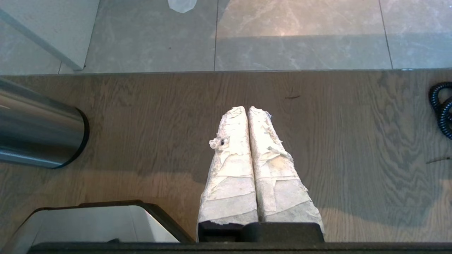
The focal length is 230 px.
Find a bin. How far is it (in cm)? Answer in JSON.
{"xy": [38, 135], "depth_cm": 63.1}
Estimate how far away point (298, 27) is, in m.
0.863
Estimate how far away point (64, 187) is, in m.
0.763
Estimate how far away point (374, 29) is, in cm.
83.4
